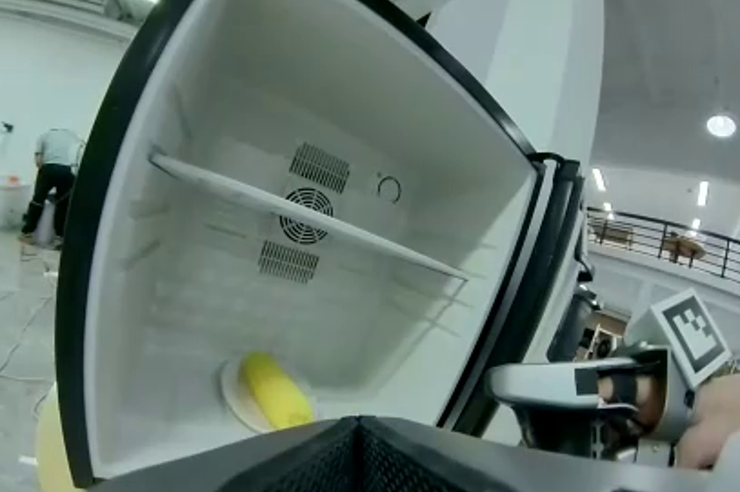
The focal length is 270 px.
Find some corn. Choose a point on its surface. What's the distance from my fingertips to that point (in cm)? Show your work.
Where the fingertips would meet: pixel (370, 412), depth ≈ 11.0 cm
Corn: pixel (275, 393), depth ≈ 32.4 cm
Forward = object depth - fingertip depth = 32.4 - 11.0 = 21.4 cm
Right of the fingertips ≈ -10.3 cm
Down from the fingertips ≈ 8.0 cm
Distance = √(forward² + right² + down²) = √(21.4² + (-10.3)² + 8.0²) = 25.1 cm
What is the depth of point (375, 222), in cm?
44.7
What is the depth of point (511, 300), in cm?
31.0
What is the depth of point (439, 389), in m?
0.346
